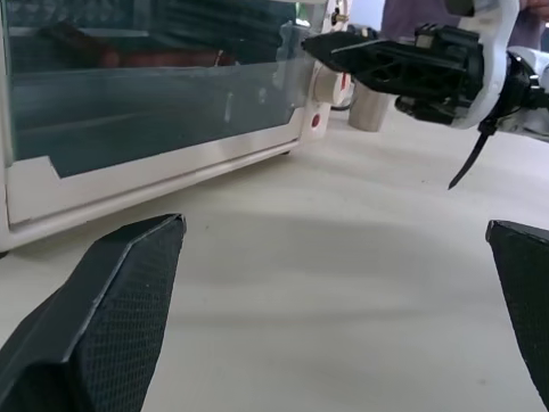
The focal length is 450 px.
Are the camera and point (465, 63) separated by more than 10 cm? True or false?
True
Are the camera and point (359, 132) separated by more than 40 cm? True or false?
True
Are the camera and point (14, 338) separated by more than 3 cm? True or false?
True
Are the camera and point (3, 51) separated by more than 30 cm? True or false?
False
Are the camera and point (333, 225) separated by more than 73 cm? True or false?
False
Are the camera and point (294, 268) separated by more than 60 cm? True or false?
False
